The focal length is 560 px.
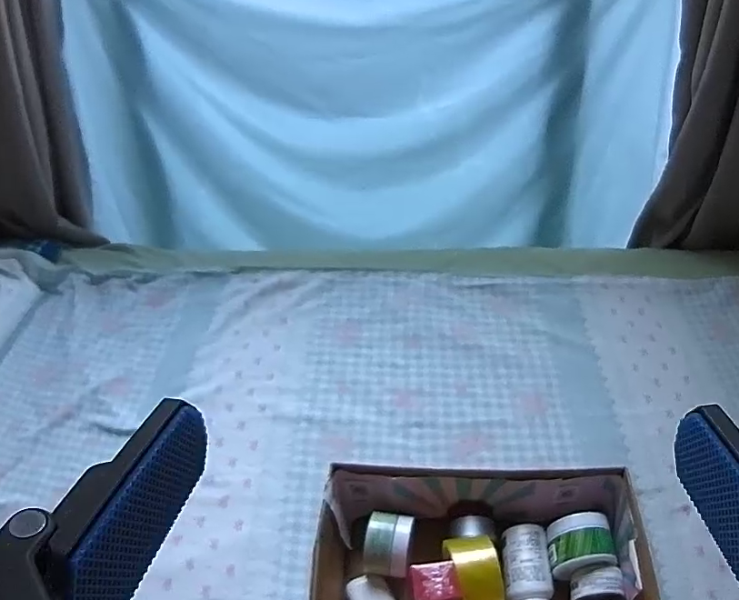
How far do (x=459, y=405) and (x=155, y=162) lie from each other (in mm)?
892

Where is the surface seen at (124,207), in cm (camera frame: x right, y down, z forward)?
(-61.8, -21.5, 128.8)

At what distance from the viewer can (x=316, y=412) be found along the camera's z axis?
745 mm

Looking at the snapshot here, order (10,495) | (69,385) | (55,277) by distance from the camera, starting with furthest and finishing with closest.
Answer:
(55,277) > (69,385) > (10,495)

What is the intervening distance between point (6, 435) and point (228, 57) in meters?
0.81

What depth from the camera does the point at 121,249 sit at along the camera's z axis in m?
1.08

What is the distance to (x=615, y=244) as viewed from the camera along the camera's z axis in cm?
122.4

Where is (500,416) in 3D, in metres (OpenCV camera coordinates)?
(0.170, 0.157, 0.715)

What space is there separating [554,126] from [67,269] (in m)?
1.03

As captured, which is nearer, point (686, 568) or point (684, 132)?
point (686, 568)

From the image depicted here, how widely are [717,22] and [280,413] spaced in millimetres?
909

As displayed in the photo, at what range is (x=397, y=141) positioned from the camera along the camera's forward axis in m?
1.11

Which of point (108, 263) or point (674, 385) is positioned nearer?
point (674, 385)

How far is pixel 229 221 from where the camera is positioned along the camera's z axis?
127.6 cm

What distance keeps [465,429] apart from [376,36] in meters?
0.73

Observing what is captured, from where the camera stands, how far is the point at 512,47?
0.97m

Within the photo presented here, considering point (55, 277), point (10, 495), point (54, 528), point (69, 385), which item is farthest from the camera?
point (55, 277)

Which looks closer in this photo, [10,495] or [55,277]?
[10,495]

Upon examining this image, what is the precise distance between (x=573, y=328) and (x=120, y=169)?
41.69 inches

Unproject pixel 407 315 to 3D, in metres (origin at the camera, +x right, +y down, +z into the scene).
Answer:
(0.060, 0.023, 0.877)

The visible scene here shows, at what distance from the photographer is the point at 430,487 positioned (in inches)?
22.31

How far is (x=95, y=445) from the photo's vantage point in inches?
27.70

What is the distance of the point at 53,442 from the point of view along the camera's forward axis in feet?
2.32
